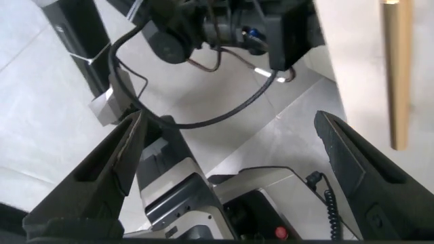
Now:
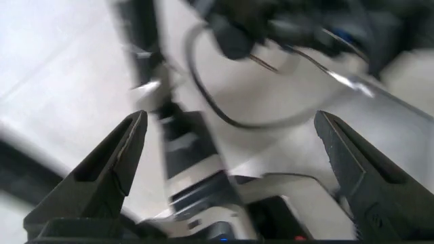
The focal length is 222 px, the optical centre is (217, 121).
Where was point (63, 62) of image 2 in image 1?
[15, 86]
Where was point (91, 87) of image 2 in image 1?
[50, 108]
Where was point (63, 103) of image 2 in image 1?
[23, 128]
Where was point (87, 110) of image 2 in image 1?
[50, 132]
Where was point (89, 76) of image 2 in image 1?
[47, 97]
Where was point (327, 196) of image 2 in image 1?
[303, 185]
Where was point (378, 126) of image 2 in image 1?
[343, 110]
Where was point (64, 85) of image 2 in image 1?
[20, 110]
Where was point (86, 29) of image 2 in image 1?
[34, 49]
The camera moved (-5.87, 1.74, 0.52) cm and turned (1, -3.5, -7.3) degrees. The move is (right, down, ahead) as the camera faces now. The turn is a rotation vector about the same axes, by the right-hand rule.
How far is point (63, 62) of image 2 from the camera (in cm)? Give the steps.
Same point in image 1: (15, 86)
Lens distortion: small
Without the rotation = (15, 86) rotated by (-1, 3.5, 7.3) degrees = (44, 68)
Parallax in x = 44 − 63 = -19 px
Pixels from centre = 44 − 217 = -173 px
Depth = (focal length × move right − pixels from centre × move ahead) / parallax = (222 × (-5.87) − (-173) × 0.52) / (-19) = (-1303.14 − (-89.96)) / (-19) = -1213.18 / (-19) = 63.9 cm
